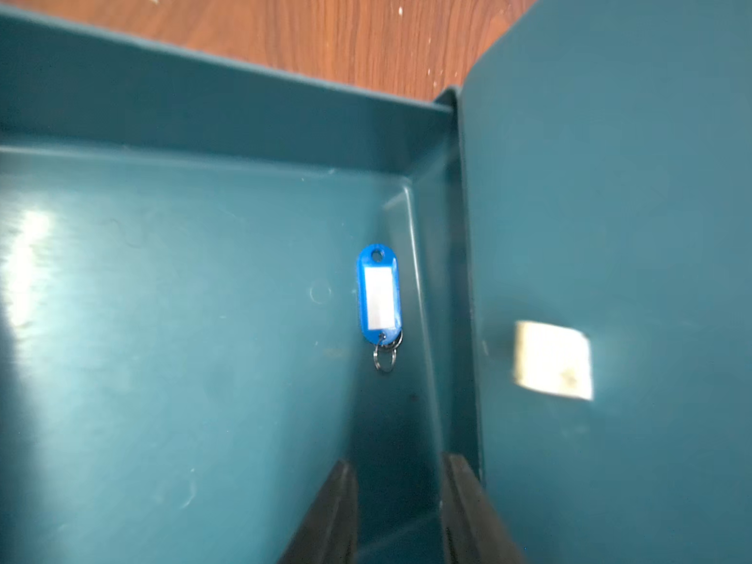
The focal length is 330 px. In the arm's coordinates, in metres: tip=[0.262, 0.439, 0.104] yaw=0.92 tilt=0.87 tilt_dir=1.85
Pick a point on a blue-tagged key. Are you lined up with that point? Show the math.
Blue-tagged key: pixel (378, 267)
Going straight down, the gripper lands at: (380, 476)
Gap right in the picture: about 0.045 m
Gap up in the picture: about 0.080 m
Picture right, in the arm's axes = (cos(yaw), sin(yaw)) = (cos(0.92), sin(0.92)) = (0.606, 0.796)
Picture up, in the arm's axes = (-sin(yaw), cos(yaw)) = (-0.796, 0.606)
Move = gap right * picture right + gap up * picture up = 0.045 * (0.606, 0.796) + 0.080 * (-0.796, 0.606) = (-0.036, 0.084) m
Target = tip + move = (0.262, 0.439) + (-0.036, 0.084) = (0.226, 0.523) m
Distance to move = sqrt((-0.036)^2 + 0.084^2) = 0.091 m
Lined up (within 0.02 m)? 0.091 >= 0.02, so no
